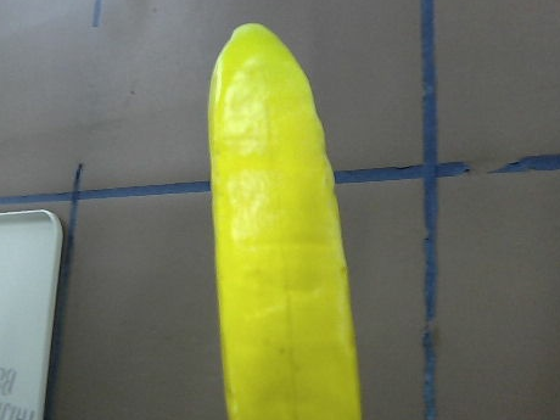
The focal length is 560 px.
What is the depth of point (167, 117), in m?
0.589
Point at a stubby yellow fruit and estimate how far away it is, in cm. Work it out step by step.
Pixel: (285, 311)
Edges: (217, 260), (342, 248)
Size in pixels = √((342 - 217)² + (260 - 248)²) = 126 px
Physical size ≈ 2.9 cm
Distance = focal length · physical size / size in pixels = 560 · 2.9 / 126 = 12.9 cm
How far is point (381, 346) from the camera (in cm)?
40.6
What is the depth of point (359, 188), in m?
0.440
